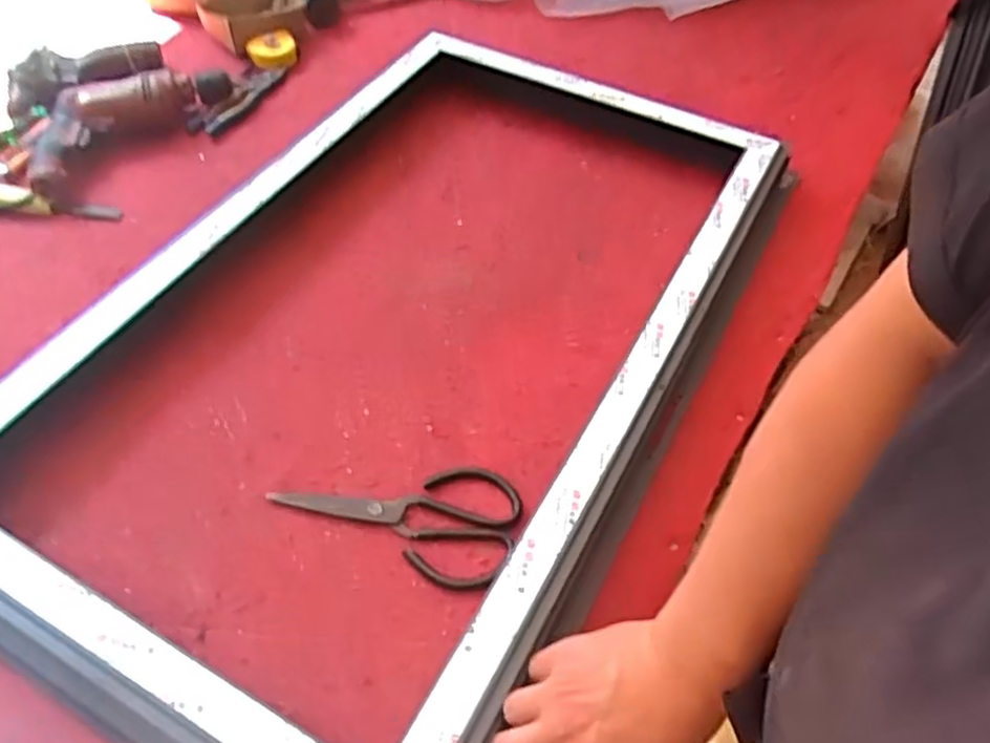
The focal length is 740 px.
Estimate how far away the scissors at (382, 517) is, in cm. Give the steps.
Edges: (283, 493), (480, 590)
Physical size parallel to the image plane ~ 20.1 cm
Size in pixels = sqrt((480 - 283)**2 + (590 - 493)**2) = 220 px
Depth = focal length * physical size / size in pixels = 740 * 20.1 / 220 = 67.6 cm
